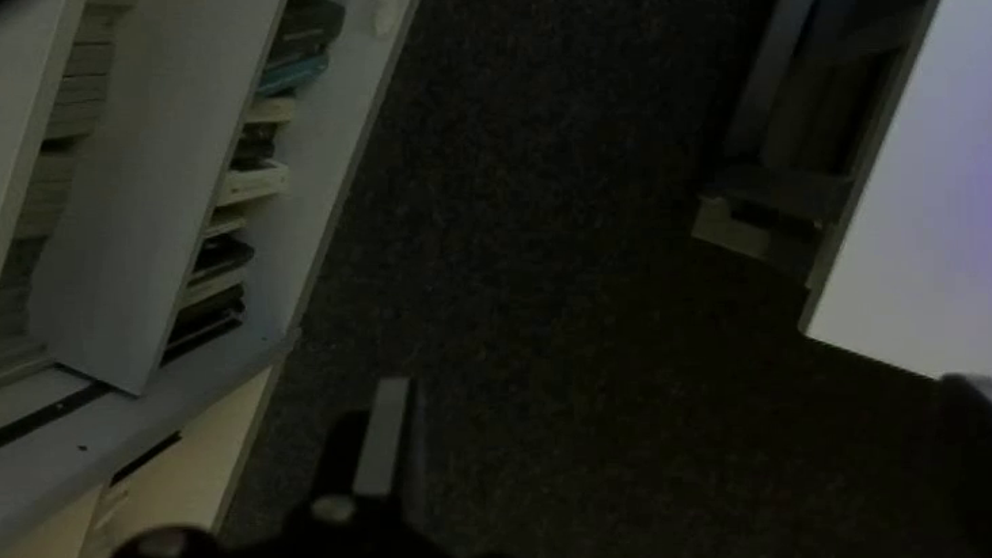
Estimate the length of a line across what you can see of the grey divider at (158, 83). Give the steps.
True size ≈ 13.1 cm
Endpoints: (114, 68), (241, 112)
Apparent size = sqrt((241 - 114)^2 + (112 - 68)^2) = 134 px
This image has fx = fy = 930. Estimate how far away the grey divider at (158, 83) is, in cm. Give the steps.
Distance = focal length * true size / apparent size = 930 * 13.1 / 134 = 90.9 cm
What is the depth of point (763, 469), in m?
1.381
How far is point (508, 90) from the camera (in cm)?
133.0
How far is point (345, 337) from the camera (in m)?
1.413
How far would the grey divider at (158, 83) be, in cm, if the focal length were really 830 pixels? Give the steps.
Distance = focal length * true size / apparent size = 830 * 13.1 / 134 = 81.1 cm
